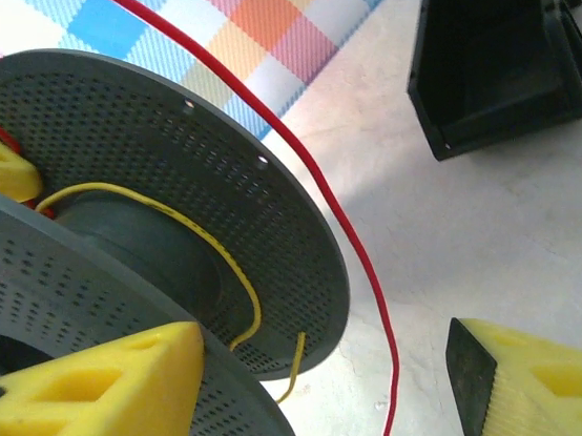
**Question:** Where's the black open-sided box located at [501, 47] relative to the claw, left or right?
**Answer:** right

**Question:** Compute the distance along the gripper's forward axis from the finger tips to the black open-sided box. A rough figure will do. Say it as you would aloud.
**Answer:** thirty-six centimetres

